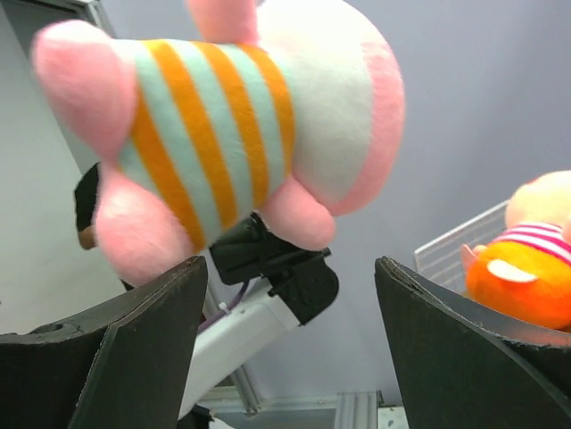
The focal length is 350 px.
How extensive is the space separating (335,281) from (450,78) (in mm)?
379

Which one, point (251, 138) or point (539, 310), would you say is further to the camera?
point (539, 310)

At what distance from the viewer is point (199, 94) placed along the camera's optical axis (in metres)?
0.138

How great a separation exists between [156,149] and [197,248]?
4.5 centimetres

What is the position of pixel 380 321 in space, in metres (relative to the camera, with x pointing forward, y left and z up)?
(0.721, -0.181, -0.208)

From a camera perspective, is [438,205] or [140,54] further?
[438,205]

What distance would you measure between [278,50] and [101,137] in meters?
0.087

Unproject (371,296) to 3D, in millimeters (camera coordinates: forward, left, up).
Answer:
(706, -159, -153)

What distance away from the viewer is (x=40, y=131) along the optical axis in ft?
7.143

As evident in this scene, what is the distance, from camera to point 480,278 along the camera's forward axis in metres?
0.280

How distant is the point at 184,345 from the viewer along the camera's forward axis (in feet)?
0.391

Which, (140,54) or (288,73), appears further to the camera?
(288,73)

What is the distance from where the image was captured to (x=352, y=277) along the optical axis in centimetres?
70.0

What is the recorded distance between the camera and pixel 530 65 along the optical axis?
0.514 m

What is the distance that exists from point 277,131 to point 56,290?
2385 millimetres

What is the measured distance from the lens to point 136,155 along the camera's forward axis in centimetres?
13.4

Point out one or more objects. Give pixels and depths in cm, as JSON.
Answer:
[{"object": "toy", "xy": [224, 117], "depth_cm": 14.3}]

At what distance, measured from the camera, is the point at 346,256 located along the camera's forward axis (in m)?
0.686
